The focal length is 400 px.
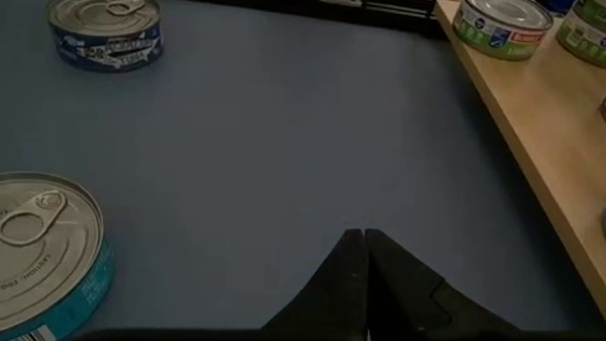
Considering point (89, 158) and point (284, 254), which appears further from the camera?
point (89, 158)

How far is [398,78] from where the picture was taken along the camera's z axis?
396mm

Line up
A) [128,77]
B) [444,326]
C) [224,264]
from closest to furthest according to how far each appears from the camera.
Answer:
[444,326] → [224,264] → [128,77]

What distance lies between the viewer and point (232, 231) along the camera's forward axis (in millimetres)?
245

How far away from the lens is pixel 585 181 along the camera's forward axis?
26.0 cm

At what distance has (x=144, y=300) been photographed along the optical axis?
0.684 feet

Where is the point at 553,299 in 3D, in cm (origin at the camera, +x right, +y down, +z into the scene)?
(15.8, 8.1, 24.4)

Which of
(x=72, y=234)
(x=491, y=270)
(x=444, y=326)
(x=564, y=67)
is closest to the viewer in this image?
(x=444, y=326)

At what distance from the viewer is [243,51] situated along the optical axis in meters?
0.385

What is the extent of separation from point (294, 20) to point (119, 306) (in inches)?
13.59

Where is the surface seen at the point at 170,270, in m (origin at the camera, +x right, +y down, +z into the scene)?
(-0.072, 0.055, 0.222)

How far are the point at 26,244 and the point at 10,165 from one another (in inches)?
3.62

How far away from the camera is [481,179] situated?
1.023 ft

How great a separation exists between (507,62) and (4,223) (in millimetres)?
387

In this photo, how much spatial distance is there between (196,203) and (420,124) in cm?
20.3

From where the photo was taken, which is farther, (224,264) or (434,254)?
(434,254)

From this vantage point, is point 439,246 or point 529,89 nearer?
point 439,246

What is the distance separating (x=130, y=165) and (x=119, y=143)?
0.077 feet

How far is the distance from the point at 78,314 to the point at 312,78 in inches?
10.36

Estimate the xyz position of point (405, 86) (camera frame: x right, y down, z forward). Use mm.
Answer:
(100, -82, 389)

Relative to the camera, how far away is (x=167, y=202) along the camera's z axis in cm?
25.2

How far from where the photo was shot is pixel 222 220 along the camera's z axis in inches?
9.82

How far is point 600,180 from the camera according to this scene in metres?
0.263
